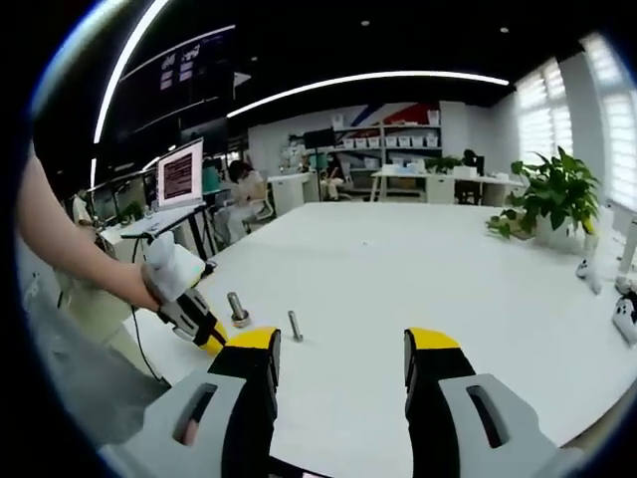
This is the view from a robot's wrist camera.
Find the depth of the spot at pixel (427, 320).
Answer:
About 0.32 metres.
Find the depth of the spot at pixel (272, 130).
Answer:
About 5.66 metres.
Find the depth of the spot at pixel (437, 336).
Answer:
About 0.09 metres.
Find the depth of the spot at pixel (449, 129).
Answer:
About 4.33 metres.
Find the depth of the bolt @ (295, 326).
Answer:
About 0.30 metres.
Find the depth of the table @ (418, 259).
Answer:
About 0.53 metres.
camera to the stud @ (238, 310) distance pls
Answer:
0.33 metres from the camera.
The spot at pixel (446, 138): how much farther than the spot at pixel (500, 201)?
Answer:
Around 1.89 metres, I think.
